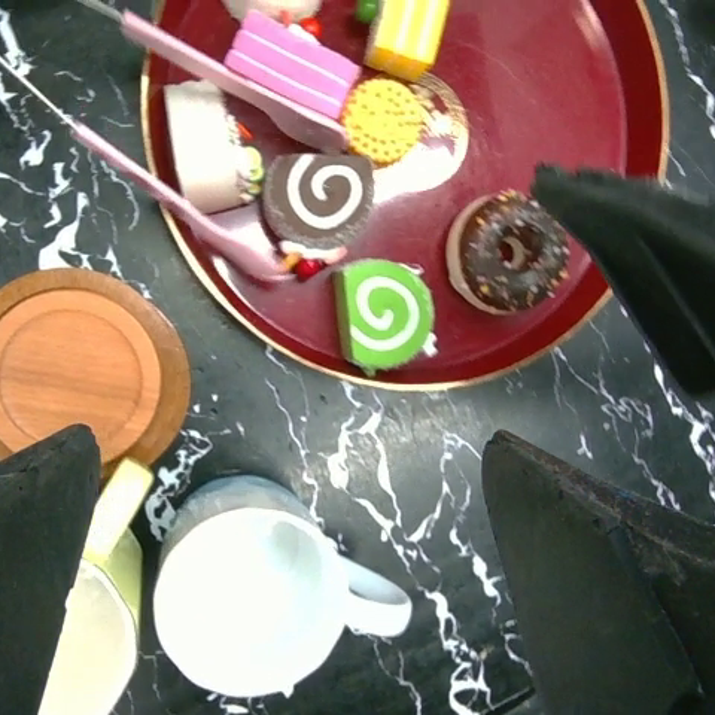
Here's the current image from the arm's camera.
Which item is farther from the fingertips of the robot's gripper, the green cookie at (382,291) or the red round tray at (544,81)?
(A) the red round tray
(B) the green cookie
(A)

The white mug at (259,596) stays put; if you carried the green cookie at (382,291) there, would you move it right or left across the image?
(A) left
(B) right
(A)

To reach the green cookie at (382,291), which vertical direction in the picture must the white mug at (259,596) travel?
(A) down
(B) up
(B)

